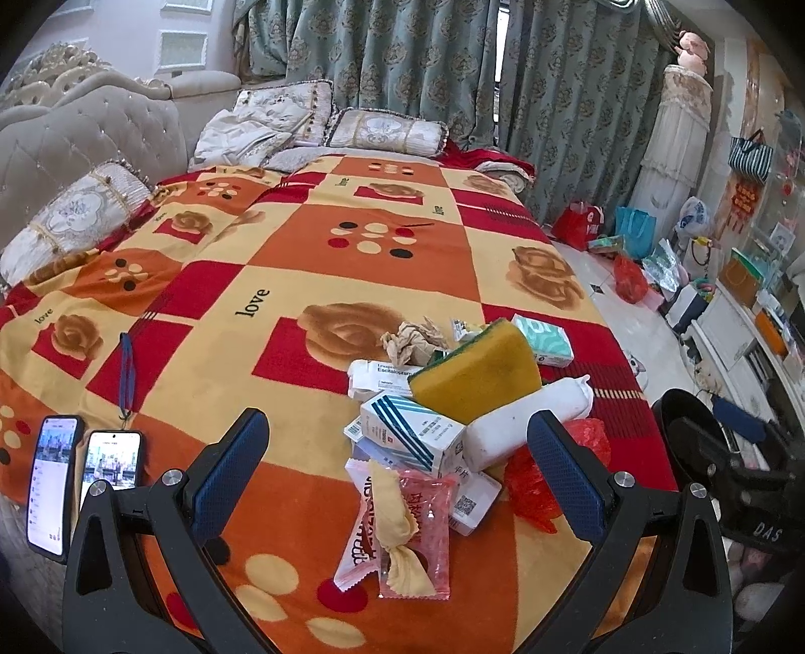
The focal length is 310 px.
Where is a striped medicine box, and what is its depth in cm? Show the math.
Pixel: (412, 429)
Edge pixels: (404, 461), (429, 409)
Apparent size = √((429 - 404)² + (461 - 409)²) = 58 px
Real size ≈ 3.9 cm
Distance from the camera = focal length · real size / apparent size = 310 · 3.9 / 58 = 20.8 cm
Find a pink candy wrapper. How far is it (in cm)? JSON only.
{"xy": [420, 533], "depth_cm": 17.1}
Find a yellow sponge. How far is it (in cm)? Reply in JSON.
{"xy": [478, 372], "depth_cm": 22.1}
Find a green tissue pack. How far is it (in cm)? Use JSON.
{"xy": [546, 339], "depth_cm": 31.9}
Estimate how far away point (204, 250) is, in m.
0.427
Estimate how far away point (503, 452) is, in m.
0.171
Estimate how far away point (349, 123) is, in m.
1.481
